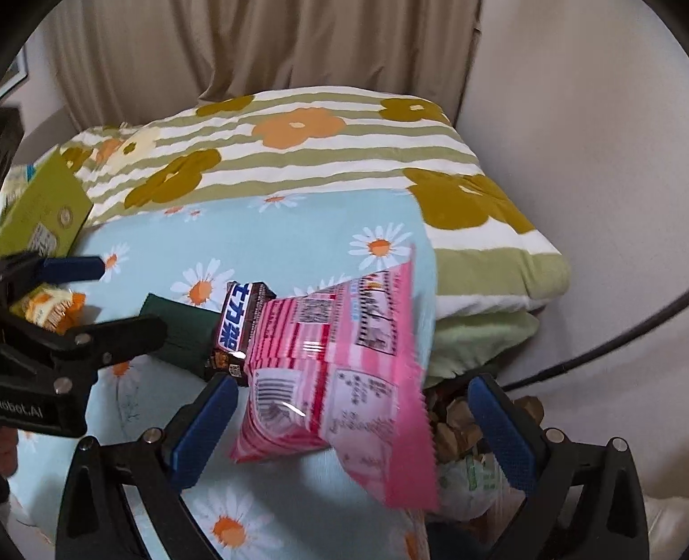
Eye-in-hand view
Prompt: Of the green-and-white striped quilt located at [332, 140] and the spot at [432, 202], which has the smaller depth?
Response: spot at [432, 202]

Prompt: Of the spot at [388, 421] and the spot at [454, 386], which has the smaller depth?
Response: spot at [388, 421]

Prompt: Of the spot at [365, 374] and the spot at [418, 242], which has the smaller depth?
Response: spot at [365, 374]

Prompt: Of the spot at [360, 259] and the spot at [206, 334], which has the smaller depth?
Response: spot at [206, 334]

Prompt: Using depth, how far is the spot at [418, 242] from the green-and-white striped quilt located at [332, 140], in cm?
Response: 59.1

